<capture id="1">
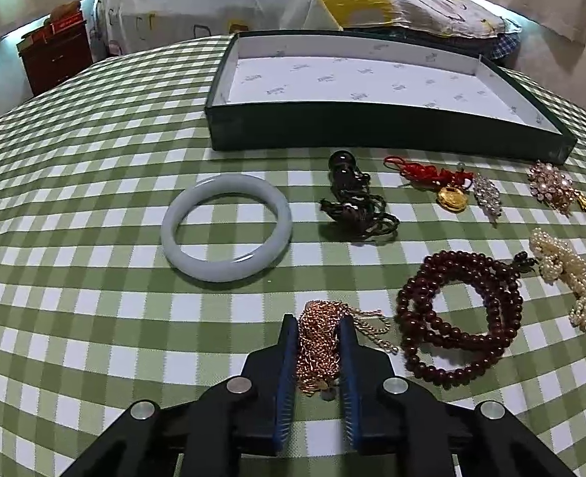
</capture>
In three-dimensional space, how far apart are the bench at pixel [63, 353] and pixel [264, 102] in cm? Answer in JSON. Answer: {"estimate_cm": 17.9}
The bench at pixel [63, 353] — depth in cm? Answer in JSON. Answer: {"estimate_cm": 11.7}
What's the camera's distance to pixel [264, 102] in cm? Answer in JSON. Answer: {"estimate_cm": 18.1}
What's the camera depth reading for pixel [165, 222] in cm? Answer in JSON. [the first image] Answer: {"estimate_cm": 15.8}
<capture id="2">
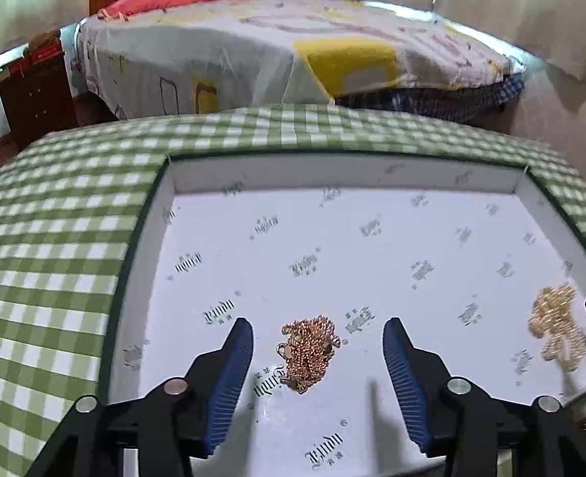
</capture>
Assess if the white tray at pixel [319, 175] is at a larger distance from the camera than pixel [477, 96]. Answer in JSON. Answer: {"estimate": false}
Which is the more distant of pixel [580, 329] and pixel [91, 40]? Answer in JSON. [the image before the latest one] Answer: {"estimate": "pixel [91, 40]"}
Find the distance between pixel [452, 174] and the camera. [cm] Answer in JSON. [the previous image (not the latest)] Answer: {"estimate_cm": 18.2}
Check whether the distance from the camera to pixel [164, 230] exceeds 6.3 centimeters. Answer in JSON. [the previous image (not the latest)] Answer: {"estimate": true}
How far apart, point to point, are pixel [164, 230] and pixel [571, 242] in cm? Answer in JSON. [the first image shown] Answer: {"estimate_cm": 26.9}
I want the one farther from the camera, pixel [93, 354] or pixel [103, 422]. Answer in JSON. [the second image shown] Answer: {"estimate": "pixel [93, 354]"}
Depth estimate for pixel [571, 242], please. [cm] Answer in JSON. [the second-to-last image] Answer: {"estimate_cm": 16.3}
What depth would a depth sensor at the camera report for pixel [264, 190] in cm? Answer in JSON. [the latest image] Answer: {"estimate_cm": 24.2}
